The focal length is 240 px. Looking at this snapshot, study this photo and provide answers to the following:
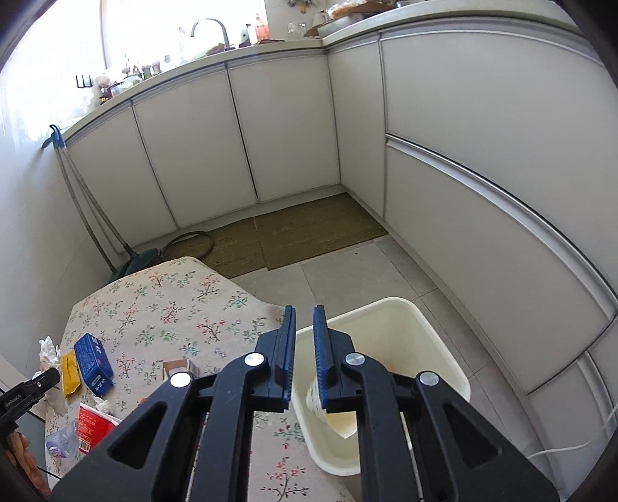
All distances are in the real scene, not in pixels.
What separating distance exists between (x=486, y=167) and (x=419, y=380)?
0.457 meters

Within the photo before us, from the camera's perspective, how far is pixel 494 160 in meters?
0.303

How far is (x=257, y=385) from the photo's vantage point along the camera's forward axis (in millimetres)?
68

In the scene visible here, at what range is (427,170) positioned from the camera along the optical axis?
506mm

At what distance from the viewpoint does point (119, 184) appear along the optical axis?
2.521 feet

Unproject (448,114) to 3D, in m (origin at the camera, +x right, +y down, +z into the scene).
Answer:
(0.300, -0.295, 0.365)

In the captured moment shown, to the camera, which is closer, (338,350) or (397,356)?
(338,350)

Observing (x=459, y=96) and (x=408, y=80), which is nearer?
(x=459, y=96)

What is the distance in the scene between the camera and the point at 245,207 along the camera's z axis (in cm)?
105.3

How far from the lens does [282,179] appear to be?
1024mm

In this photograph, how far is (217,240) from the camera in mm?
1033

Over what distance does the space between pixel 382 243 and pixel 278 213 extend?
1.705 ft

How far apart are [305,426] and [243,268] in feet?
2.271

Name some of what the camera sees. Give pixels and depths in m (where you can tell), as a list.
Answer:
- brown mat (309,236): 0.963 m
- cream bin (409,341): 0.365 m
- small cardboard box (180,367)
- paper cup (328,418)

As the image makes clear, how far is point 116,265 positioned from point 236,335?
1026 mm

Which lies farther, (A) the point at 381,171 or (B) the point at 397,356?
(A) the point at 381,171

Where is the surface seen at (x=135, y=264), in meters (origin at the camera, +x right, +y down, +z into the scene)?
(-0.672, 0.035, 0.777)

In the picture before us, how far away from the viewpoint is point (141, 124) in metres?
0.670
